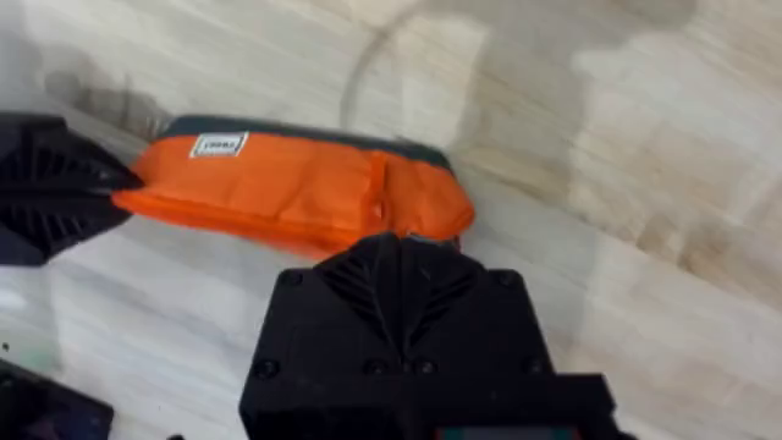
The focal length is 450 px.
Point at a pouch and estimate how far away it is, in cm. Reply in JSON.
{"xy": [287, 185], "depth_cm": 26.9}
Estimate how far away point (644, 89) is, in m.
0.296
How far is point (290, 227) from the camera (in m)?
0.259
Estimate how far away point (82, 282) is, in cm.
40.3
